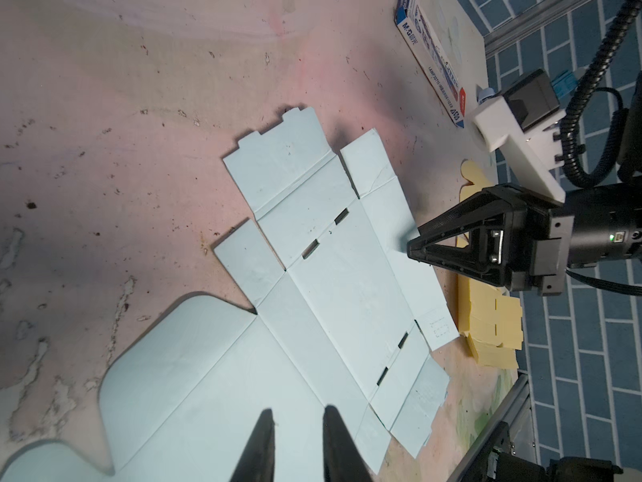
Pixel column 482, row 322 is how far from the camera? 48.4cm.
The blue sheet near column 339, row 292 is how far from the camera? 23.7cm.
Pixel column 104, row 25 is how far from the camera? 14.0cm.
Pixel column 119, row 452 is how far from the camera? 11.6cm.
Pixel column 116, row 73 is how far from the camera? 14.1cm.
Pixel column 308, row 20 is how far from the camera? 25.6cm.
